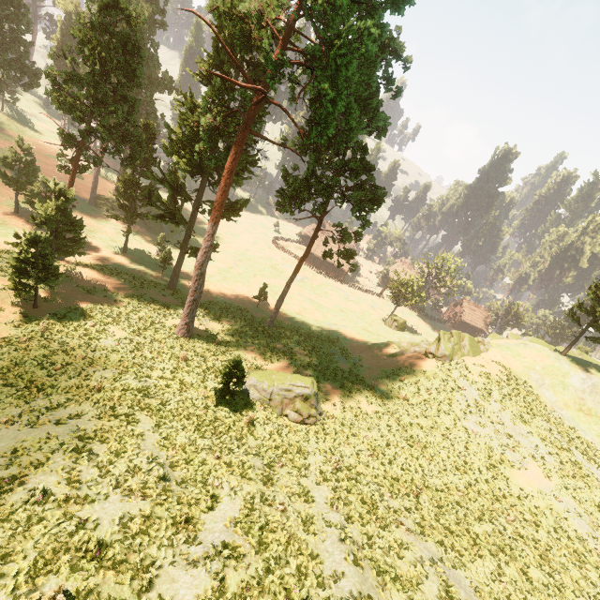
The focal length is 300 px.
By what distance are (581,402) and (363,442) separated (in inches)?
1026

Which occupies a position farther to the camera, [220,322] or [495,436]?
[220,322]

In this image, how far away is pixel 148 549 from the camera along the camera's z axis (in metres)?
9.30

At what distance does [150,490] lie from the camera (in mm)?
11133

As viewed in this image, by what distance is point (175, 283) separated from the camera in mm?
36188

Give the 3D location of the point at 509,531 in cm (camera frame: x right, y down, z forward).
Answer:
(1182, 1304, 1692)

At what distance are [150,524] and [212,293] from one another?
107ft

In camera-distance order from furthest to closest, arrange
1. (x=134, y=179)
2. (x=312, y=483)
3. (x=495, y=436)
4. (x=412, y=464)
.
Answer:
(x=134, y=179)
(x=495, y=436)
(x=412, y=464)
(x=312, y=483)

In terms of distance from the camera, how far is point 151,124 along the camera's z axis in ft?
109

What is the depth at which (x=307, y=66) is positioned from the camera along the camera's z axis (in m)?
20.0

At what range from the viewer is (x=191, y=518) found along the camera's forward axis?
36.2 feet

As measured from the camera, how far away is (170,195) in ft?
112

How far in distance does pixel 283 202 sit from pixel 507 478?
1129 inches

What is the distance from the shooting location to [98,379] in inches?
648

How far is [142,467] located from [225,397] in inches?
311

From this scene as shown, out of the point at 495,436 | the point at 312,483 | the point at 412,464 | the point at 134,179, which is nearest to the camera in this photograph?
the point at 312,483

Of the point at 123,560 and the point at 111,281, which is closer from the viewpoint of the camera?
the point at 123,560

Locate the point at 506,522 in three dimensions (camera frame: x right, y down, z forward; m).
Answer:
(12.07, 13.00, 17.52)

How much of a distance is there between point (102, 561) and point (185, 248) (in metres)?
30.1

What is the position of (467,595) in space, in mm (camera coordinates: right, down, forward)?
(6829, 12070, 12242)

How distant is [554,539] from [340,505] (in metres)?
13.0

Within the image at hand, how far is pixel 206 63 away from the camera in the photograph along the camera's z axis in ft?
92.7
